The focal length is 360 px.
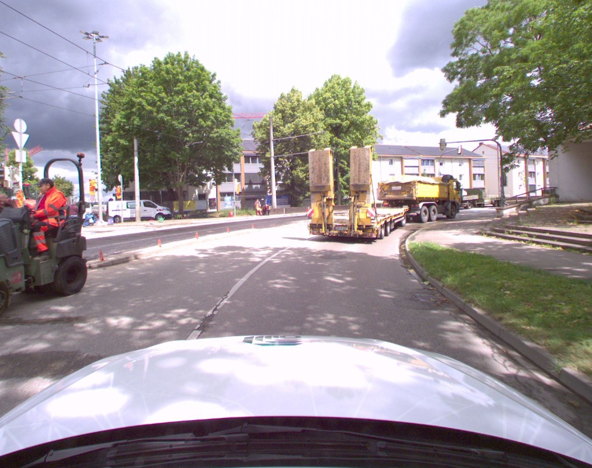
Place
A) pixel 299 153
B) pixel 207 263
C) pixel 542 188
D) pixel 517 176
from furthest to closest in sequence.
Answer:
pixel 517 176 → pixel 299 153 → pixel 542 188 → pixel 207 263

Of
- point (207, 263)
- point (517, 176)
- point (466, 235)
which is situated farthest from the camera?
point (517, 176)

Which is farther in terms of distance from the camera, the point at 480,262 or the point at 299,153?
the point at 299,153

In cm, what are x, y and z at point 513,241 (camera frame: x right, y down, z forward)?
(645, 19, 1137)

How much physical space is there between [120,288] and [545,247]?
1050cm

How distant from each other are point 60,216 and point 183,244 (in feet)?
20.9

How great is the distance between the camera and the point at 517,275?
6256mm

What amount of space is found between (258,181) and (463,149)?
1015 inches

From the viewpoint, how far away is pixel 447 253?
9.09m

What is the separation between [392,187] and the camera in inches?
906

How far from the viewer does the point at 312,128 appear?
39.5 metres

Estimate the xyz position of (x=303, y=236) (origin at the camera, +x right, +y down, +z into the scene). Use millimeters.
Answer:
(204, 92, 15452)

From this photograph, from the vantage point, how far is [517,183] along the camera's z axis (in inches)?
2880

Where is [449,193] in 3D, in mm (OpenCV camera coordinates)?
(10725, -2906, 26142)

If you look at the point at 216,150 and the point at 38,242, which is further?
the point at 216,150

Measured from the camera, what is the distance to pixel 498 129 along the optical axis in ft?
71.7

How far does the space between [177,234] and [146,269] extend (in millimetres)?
8569

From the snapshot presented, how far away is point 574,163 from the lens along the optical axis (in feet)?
75.4

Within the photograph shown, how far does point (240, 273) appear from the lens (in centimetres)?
762

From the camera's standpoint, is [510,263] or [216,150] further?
[216,150]

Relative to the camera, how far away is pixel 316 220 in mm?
13309

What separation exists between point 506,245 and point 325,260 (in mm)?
5233

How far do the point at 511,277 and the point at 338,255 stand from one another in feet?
15.8
